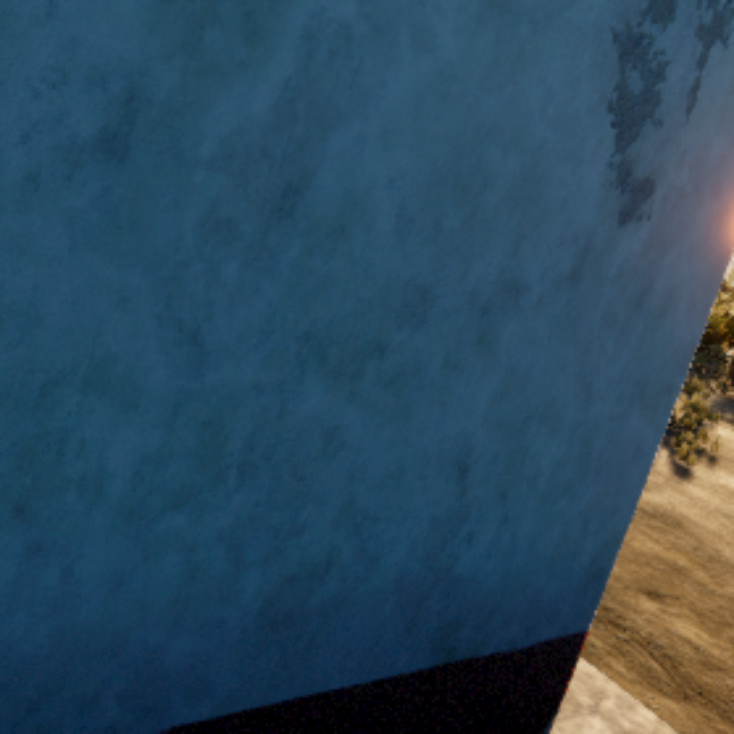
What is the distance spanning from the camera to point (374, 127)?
9.25 ft

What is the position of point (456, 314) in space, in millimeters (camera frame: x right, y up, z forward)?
(347, 238, 3551)

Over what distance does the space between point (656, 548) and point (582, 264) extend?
7.19 metres

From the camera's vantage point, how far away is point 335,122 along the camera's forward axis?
2.69 meters

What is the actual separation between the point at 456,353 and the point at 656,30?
1.70 metres

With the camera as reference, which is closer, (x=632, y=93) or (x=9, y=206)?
(x=9, y=206)

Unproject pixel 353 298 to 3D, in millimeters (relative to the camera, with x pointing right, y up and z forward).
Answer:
(-56, 262, 3087)

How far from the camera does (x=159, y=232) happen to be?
7.83 ft

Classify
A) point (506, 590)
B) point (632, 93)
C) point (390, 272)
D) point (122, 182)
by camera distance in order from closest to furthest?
point (122, 182) → point (390, 272) → point (632, 93) → point (506, 590)

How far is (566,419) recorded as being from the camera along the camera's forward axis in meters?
4.51

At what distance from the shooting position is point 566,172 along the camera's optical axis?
12.2 feet

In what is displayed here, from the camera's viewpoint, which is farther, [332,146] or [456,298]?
[456,298]

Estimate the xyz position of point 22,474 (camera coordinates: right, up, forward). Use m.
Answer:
(-1.00, -0.30, 2.41)

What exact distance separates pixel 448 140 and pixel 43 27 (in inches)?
64.5

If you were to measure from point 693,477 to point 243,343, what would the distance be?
13241 mm

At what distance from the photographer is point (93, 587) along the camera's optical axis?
2.78 m

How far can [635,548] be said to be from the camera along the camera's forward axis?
10.2 metres

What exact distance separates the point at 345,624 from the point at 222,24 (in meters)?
2.59

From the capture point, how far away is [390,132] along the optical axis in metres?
2.88

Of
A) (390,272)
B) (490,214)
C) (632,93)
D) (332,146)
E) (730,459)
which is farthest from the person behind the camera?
(730,459)

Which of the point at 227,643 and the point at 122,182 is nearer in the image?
the point at 122,182

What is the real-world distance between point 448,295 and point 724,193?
2.17 m

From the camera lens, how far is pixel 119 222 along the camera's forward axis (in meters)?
2.28
